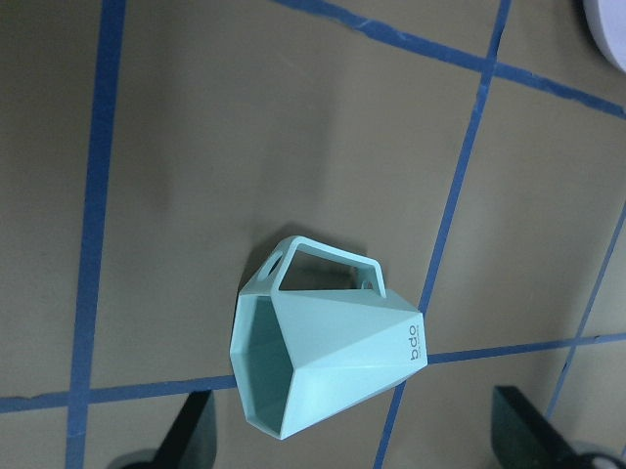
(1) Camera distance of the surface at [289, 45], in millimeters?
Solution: 249 mm
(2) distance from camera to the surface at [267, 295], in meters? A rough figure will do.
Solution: 0.25 m
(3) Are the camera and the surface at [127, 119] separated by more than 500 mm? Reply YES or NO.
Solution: NO
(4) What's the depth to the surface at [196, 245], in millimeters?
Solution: 260 mm
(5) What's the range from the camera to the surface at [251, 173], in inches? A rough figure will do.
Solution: 10 in
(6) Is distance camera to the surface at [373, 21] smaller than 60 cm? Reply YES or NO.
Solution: YES
